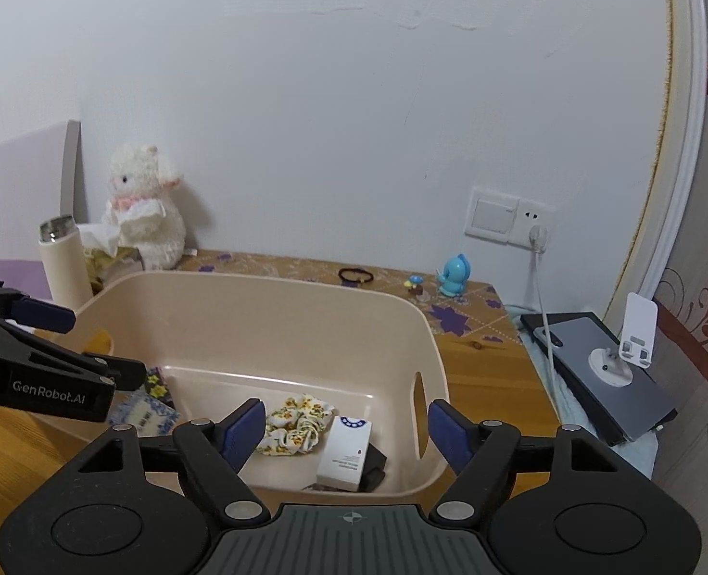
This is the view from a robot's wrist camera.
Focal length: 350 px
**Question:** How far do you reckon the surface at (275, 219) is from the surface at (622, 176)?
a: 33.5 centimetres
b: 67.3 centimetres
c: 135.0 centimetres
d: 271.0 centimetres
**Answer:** b

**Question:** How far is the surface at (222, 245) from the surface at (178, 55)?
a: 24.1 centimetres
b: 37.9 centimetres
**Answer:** b

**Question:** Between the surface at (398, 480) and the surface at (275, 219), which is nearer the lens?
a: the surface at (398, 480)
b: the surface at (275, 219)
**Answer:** a

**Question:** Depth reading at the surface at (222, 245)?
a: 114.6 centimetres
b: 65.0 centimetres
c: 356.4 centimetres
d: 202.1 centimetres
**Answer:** b

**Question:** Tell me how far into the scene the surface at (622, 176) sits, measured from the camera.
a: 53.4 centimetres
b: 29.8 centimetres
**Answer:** a

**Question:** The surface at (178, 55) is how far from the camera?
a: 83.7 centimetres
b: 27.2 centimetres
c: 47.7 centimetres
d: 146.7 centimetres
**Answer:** c

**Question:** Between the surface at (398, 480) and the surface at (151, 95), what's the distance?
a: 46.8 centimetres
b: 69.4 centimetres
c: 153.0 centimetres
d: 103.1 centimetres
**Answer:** b

